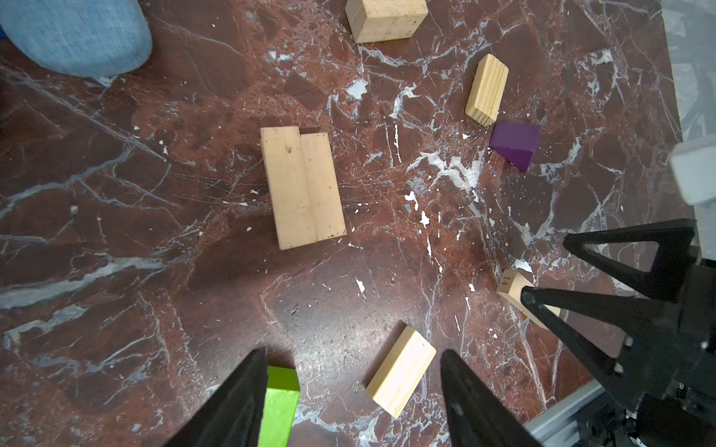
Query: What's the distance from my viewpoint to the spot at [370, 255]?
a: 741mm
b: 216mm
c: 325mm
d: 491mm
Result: b: 216mm
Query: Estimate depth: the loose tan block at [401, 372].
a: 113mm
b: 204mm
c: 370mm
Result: b: 204mm
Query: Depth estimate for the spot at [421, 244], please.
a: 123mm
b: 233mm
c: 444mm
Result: b: 233mm
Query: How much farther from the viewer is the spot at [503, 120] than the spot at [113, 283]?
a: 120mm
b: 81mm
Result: a: 120mm
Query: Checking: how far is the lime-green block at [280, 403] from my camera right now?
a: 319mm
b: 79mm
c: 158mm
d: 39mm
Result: c: 158mm
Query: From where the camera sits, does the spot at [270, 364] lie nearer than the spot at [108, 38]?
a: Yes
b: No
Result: b: No
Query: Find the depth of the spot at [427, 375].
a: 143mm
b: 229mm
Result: b: 229mm
